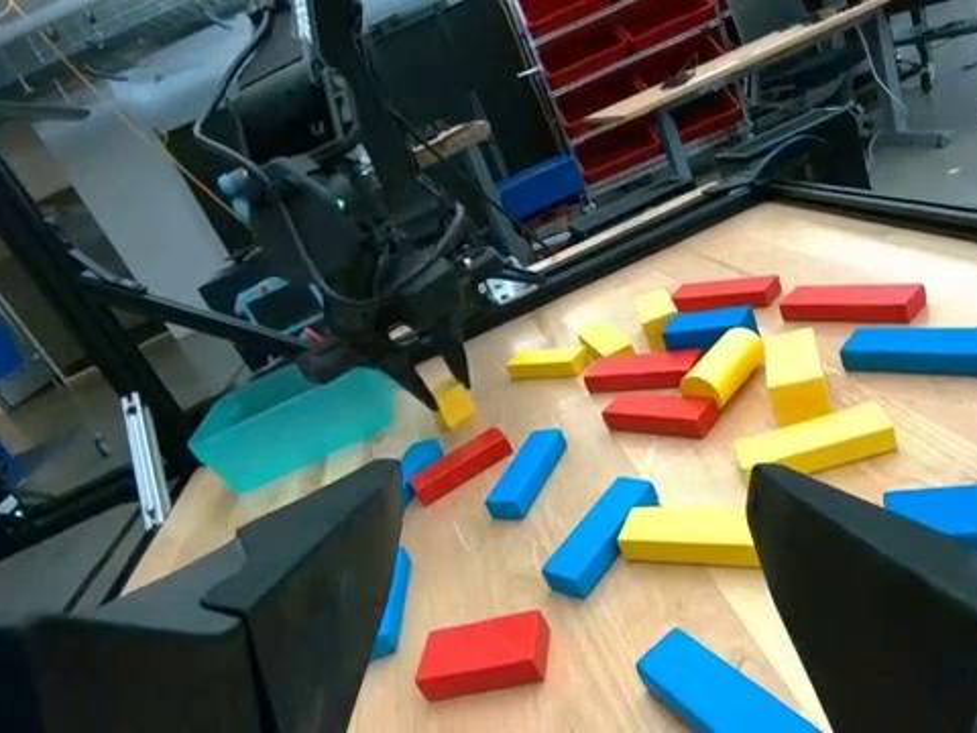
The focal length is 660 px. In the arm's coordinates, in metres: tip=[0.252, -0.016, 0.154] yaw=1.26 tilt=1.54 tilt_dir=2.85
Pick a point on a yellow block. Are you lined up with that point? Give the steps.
Yellow block: pixel (697, 536)
Where the gripper would land, going straight down: below the picture
Gap right in the picture ~ 0.007 m
Gap up in the picture ~ 0.165 m
Picture right, in the arm's axes = (cos(yaw), sin(yaw)) = (cos(1.26), sin(1.26)) = (0.306, 0.952)
Picture up, in the arm's axes = (-sin(yaw), cos(yaw)) = (-0.952, 0.306)
Move = gap right * picture right + gap up * picture up = 0.007 * (0.306, 0.952) + 0.165 * (-0.952, 0.306) = (-0.155, 0.057) m
Target = tip + move = (0.252, -0.016) + (-0.155, 0.057) = (0.097, 0.041) m
Length of the move = sqrt((-0.155)**2 + 0.057**2) = 0.165 m
Lined up (within 0.02 m)? 0.165 >= 0.02, so no
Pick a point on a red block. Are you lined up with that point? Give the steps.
Red block: pixel (485, 654)
Where the gripper would land, going straight down: below the picture
Gap right in the picture ~ -0.103 m
Gap up in the picture ~ 0.136 m
Picture right, in the arm's axes = (cos(yaw), sin(yaw)) = (cos(1.26), sin(1.26)) = (0.306, 0.952)
Picture up, in the arm's axes = (-sin(yaw), cos(yaw)) = (-0.952, 0.306)
Move = gap right * picture right + gap up * picture up = -0.103 * (0.306, 0.952) + 0.136 * (-0.952, 0.306) = (-0.161, -0.056) m
Target = tip + move = (0.252, -0.016) + (-0.161, -0.056) = (0.091, -0.072) m
Length of the move = sqrt((-0.161)**2 + (-0.056)**2) = 0.170 m
Lined up (within 0.02 m)? 0.170 >= 0.02, so no
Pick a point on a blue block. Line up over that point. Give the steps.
Blue block: pixel (581, 562)
Where the gripper would land, going straight down: below the picture
Gap right in the picture ~ -0.052 m
Gap up in the picture ~ 0.177 m
Picture right, in the arm's axes = (cos(yaw), sin(yaw)) = (cos(1.26), sin(1.26)) = (0.306, 0.952)
Picture up, in the arm's axes = (-sin(yaw), cos(yaw)) = (-0.952, 0.306)
Move = gap right * picture right + gap up * picture up = -0.052 * (0.306, 0.952) + 0.177 * (-0.952, 0.306) = (-0.184, 0.005) m
Target = tip + move = (0.252, -0.016) + (-0.184, 0.005) = (0.068, -0.011) m
Length of the move = sqrt((-0.184)**2 + 0.005**2) = 0.184 m
Lined up already (within 0.02 m)? 0.184 >= 0.02, so no
